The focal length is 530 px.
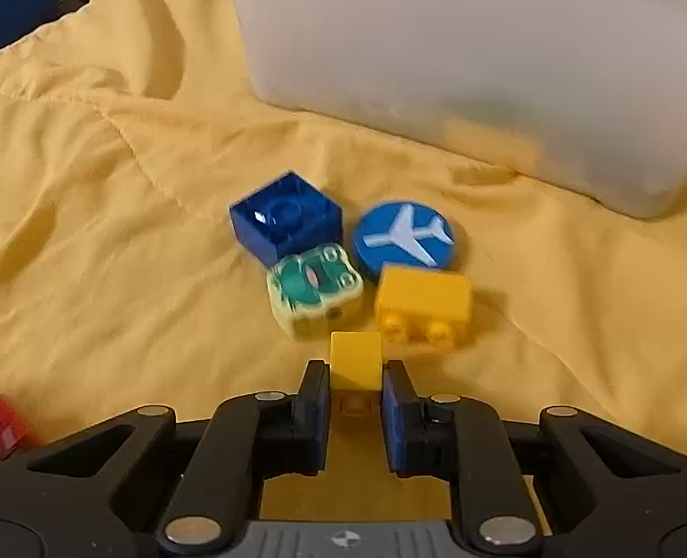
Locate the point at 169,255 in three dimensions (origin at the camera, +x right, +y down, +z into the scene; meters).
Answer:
(-0.069, -0.009, 0.206)

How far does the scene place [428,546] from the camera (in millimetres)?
57

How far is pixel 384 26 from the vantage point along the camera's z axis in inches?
8.36

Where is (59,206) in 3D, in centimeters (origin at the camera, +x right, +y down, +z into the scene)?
(-13.0, -3.2, 21.8)

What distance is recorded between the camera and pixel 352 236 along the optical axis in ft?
0.689

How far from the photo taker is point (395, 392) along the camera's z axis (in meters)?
0.110

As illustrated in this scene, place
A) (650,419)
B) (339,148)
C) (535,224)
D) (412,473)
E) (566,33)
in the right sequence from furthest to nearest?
(339,148) > (535,224) > (566,33) > (650,419) > (412,473)

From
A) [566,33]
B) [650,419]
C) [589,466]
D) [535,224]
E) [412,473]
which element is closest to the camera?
[589,466]

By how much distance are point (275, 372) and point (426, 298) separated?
2.20 inches

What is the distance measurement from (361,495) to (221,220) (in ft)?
0.406

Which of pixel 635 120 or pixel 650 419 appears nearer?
pixel 650 419

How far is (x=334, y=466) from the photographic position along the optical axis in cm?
15.4

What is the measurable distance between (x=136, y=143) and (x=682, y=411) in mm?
265

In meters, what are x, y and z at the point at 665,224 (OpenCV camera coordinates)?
(0.154, -0.024, 0.223)

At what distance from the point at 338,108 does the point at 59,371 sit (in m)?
0.181

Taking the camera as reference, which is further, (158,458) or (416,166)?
(416,166)

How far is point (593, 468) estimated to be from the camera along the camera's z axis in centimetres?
6.9

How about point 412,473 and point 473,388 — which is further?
point 473,388

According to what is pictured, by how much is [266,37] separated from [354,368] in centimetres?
18.6

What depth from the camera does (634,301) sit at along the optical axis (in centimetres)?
18.6

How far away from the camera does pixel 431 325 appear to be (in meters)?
0.175

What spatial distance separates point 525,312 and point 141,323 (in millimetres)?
139

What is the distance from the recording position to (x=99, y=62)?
0.300m
